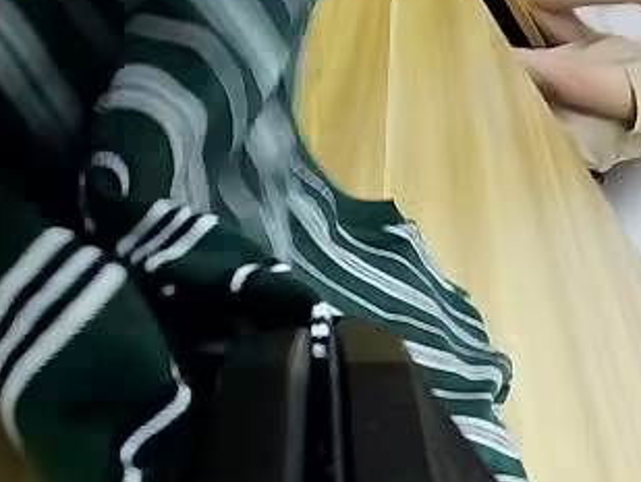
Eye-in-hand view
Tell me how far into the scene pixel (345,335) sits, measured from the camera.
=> 8.6 centimetres
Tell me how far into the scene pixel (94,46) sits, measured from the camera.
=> 12.4 centimetres
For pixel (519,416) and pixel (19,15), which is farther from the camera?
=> pixel (519,416)
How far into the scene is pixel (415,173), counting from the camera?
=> 40.7 centimetres
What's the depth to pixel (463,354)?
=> 28.5 centimetres
